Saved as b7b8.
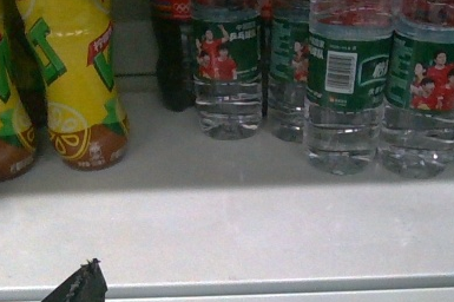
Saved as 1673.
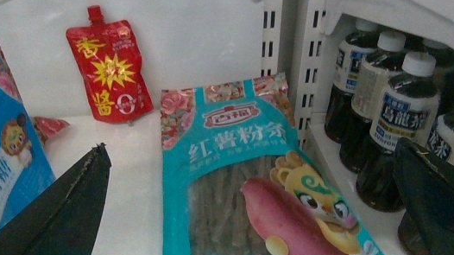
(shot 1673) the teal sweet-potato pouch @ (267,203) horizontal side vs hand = right
